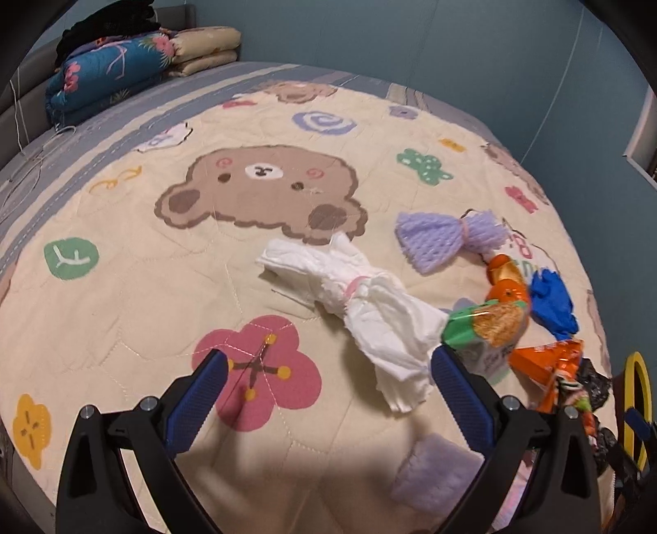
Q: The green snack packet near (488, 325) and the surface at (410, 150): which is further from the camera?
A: It's the surface at (410, 150).
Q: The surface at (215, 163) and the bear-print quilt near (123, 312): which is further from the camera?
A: It's the surface at (215, 163).
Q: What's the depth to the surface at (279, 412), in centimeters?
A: 13.2 centimeters or so.
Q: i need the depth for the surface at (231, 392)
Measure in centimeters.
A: 13.4 centimeters, roughly.
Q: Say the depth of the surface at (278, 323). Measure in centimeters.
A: 17.4 centimeters.
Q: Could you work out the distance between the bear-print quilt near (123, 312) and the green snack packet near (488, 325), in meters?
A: roughly 0.265 meters
